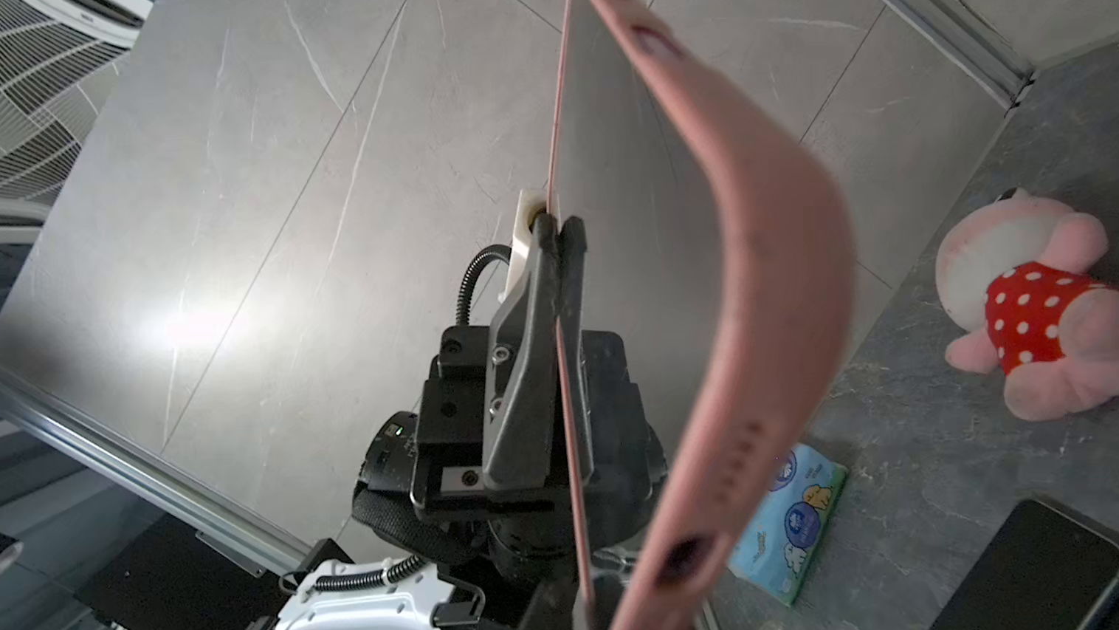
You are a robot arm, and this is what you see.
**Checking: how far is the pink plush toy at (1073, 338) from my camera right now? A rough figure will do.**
Approx. 30 cm.

